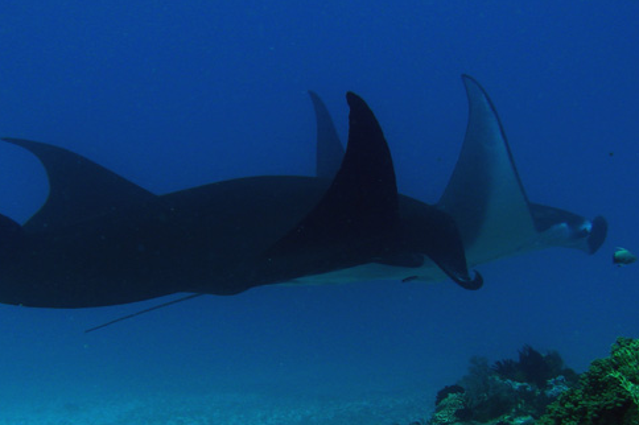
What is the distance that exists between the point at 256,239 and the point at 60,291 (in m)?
1.59

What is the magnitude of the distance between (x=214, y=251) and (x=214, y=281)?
0.84 feet

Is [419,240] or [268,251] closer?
[268,251]

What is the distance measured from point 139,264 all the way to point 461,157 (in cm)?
477

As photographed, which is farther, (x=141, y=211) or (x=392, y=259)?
(x=392, y=259)

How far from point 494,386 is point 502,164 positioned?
3.61 metres

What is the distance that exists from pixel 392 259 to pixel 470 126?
124 inches

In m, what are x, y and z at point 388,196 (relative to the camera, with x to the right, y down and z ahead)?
(0.50, -0.11, 3.79)

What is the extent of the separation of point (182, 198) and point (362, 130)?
1.52 metres

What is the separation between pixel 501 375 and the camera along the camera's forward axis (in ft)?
30.7

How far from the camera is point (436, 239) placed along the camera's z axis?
470cm

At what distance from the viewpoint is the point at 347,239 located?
3.98 meters

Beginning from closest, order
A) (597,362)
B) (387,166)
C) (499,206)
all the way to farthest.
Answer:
1. (387,166)
2. (597,362)
3. (499,206)

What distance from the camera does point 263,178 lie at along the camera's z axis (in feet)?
14.1

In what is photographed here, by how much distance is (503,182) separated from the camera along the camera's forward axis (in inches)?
252

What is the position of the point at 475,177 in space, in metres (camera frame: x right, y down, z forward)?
(1.96, -0.42, 6.63)

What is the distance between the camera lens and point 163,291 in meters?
3.74

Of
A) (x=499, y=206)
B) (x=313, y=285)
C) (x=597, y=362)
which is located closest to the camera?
(x=597, y=362)

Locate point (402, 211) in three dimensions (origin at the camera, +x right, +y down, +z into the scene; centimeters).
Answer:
(71, 1, 452)

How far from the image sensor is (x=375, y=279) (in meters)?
5.65

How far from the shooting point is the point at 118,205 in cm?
470

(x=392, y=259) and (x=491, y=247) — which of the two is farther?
(x=491, y=247)

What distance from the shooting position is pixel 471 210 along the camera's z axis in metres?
6.63
